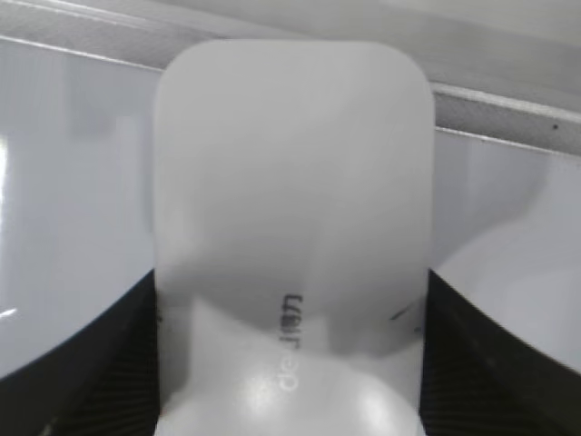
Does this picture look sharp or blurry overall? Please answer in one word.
Blurry
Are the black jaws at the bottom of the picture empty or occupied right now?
Occupied, holding something
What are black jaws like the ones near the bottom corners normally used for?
They are normally used for gripping objects so they can be picked up and moved.
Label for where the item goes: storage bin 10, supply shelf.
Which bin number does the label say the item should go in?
The label says it should go in bin 10.
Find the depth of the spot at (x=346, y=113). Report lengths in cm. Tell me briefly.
The depth at the spot at (x=346, y=113) is 9.4 centimetres.
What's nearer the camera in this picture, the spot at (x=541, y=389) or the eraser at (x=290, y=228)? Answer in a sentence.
When the spot at (x=541, y=389) and the eraser at (x=290, y=228) are compared by distance to the camera, the closer is the spot at (x=541, y=389).
